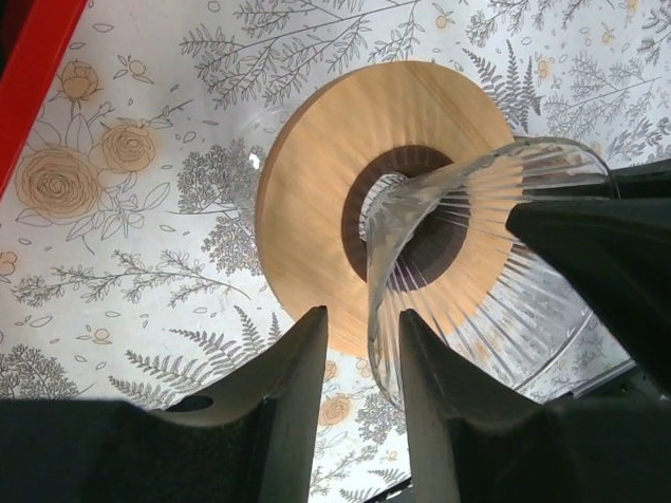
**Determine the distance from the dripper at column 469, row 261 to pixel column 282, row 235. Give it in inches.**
~3.2 inches

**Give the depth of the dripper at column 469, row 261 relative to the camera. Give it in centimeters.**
~19.2 centimeters

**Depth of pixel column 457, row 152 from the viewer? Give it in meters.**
~0.179 meters

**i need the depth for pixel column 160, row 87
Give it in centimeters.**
~26.2 centimeters

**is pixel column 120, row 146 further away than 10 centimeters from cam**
yes

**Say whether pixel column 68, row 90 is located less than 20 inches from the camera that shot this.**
yes

